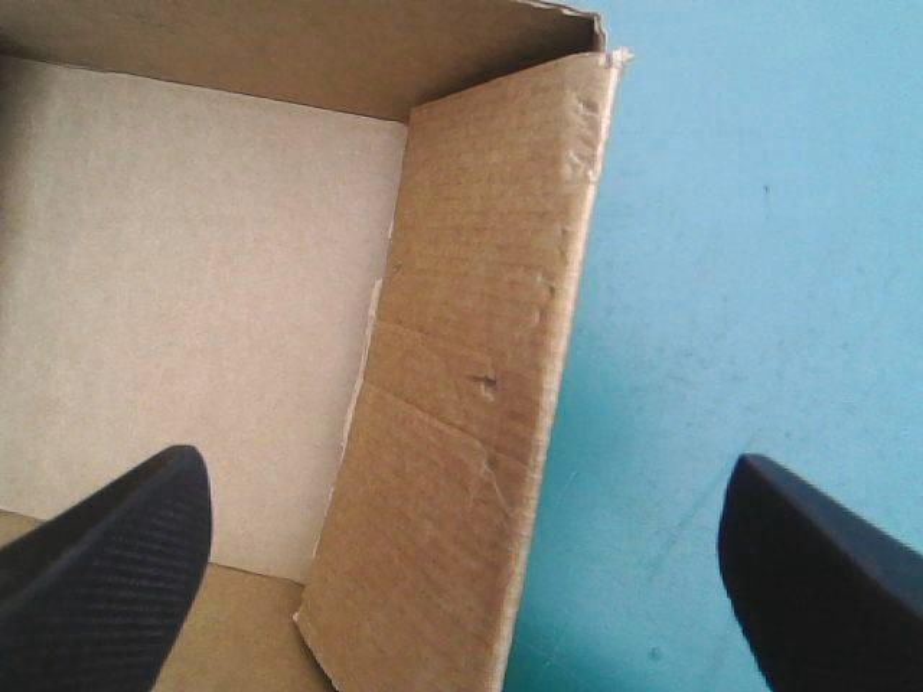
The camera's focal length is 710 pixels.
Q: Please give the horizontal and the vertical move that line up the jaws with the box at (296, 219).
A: Left 6.4 cm, up 1.0 cm
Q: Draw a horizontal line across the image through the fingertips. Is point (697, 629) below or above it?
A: Below
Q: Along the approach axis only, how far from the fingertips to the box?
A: 16.3 cm
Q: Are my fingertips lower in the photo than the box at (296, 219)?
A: Yes
